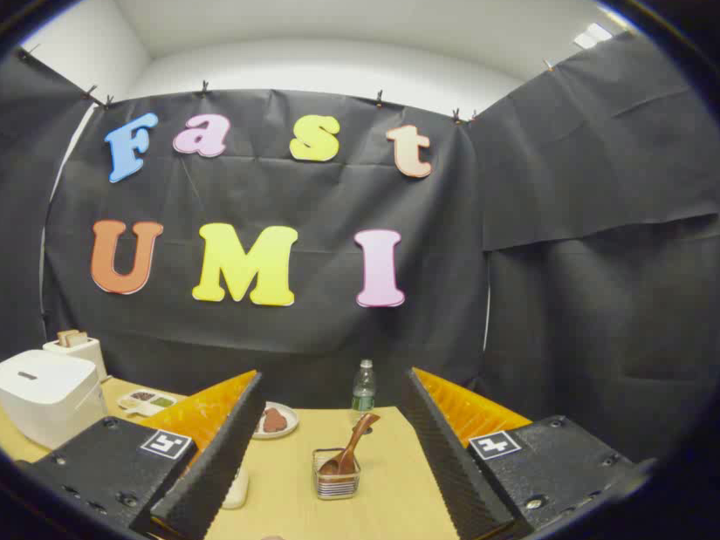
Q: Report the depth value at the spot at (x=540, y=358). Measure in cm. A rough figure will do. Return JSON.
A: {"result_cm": 72}
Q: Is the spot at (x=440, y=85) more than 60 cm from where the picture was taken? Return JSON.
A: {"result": true}
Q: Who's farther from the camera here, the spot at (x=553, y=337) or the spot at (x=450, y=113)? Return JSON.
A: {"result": "spot at (x=450, y=113)"}
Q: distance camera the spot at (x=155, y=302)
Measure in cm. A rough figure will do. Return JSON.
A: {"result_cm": 76}
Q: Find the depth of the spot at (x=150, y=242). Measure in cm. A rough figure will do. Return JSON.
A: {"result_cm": 78}
